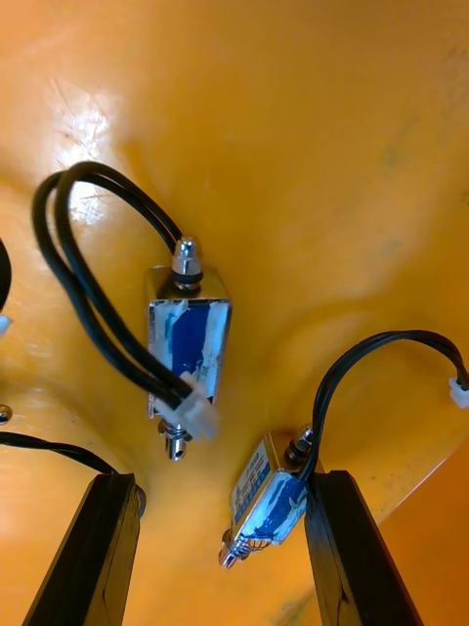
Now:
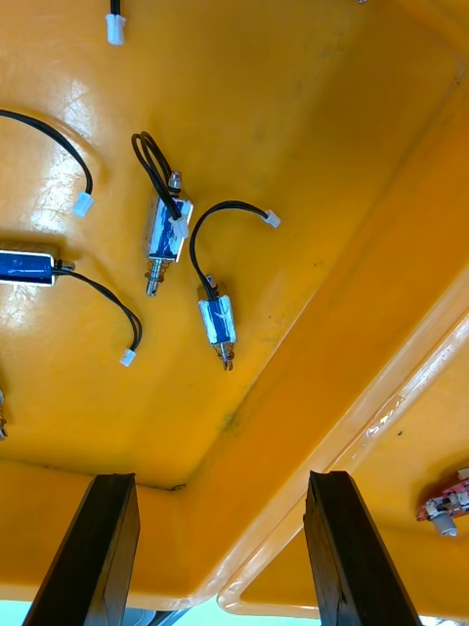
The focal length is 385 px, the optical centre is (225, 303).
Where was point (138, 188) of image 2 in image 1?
[130, 269]
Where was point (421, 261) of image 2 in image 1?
out of view
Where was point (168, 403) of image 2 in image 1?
[193, 588]
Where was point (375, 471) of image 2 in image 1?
out of view
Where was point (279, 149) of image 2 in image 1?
[433, 186]
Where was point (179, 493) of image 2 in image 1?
out of view
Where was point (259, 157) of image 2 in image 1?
[386, 205]
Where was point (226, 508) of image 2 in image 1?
out of view
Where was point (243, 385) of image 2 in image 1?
hidden
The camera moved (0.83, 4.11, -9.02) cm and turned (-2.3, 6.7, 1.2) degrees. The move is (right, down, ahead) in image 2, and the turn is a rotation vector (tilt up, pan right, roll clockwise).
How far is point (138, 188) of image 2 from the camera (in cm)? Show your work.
Same point in image 1: (130, 269)
Lens distortion: small
Without the rotation = (130, 269) rotated by (2.3, -6.7, -1.2) degrees = (79, 254)
Disparity in y = 254 − 188 = 66 px
Pixels from centre = 254 − 303 = -49 px
Depth = (focal length × move down − pixels from centre × move ahead) ÷ disparity = (385 × 4.11 − (-49) × (-9.02)) ÷ 66 = (1582.35 − 441.98) ÷ 66 = 1140.37 ÷ 66 = 17.3 cm
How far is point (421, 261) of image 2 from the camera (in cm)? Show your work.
Same point in image 1: out of view, so can't triangulate
Estimated depth ≈ 15.8 cm
